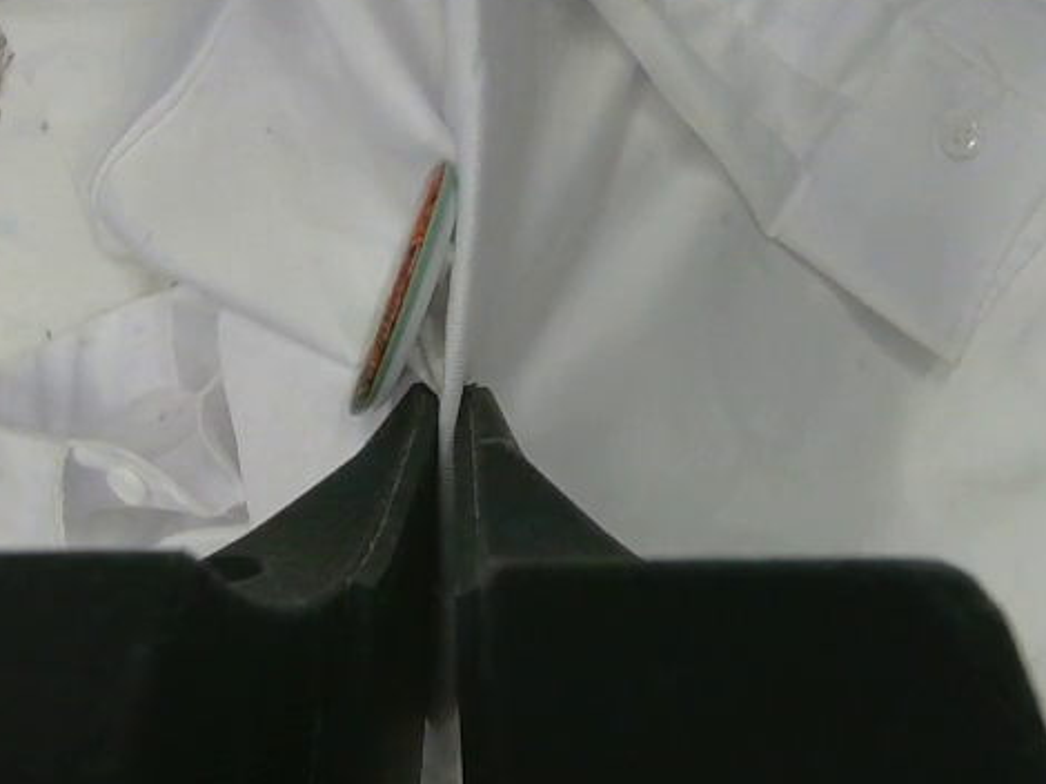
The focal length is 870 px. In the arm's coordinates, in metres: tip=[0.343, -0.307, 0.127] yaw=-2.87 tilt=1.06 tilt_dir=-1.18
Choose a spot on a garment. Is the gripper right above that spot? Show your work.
Garment: at (824, 241)
Going straight down, the gripper lands at: (526, 423)
Gap right in the picture ≈ 0.080 m
Gap up in the picture ≈ 0.047 m
Picture right, in the arm's axes = (cos(yaw), sin(yaw)) = (cos(-2.87), sin(-2.87)) = (-0.963, -0.268)
Picture up, in the arm's axes = (-sin(yaw), cos(yaw)) = (0.268, -0.963)
Move = gap right × picture right + gap up × picture up = 0.080 × (-0.963, -0.268) + 0.047 × (0.268, -0.963) = (-0.064, -0.067) m
Target = tip + move = (0.343, -0.307) + (-0.064, -0.067) = (0.279, -0.374) m
Length of the move = √((-0.064)² + (-0.067)²) = 0.093 m
Lined up (within 0.02 m)? 0.093 ≥ 0.02, so no
